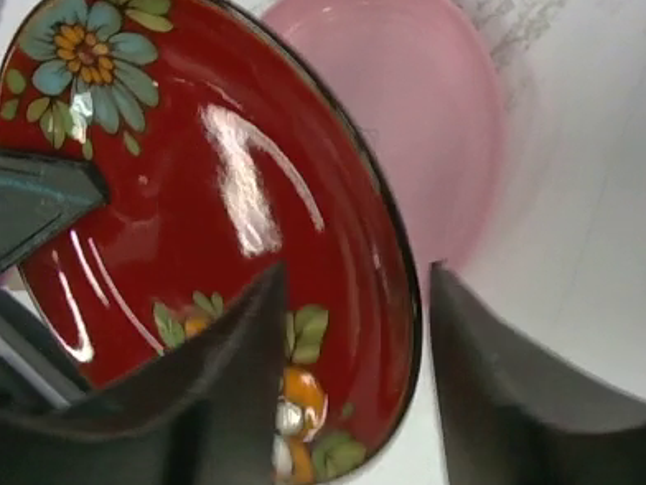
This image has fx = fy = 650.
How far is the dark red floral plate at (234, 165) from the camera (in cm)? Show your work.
Real span ≈ 15.3 cm
Edges: (44, 1), (364, 461)
Span in the image = sqrt((364 - 44)^2 + (461 - 1)^2) = 560 px
Depth = focal length * real span / span in the image = 650 * 15.3 / 560 = 17.8 cm
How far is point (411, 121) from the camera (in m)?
0.34
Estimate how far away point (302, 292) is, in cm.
17.5
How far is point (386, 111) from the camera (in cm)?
35.3
